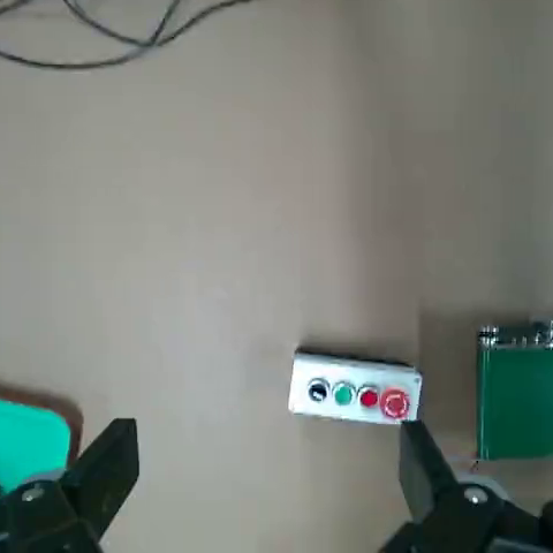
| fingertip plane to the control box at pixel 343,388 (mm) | 413 |
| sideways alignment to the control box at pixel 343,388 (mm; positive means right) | 64 |
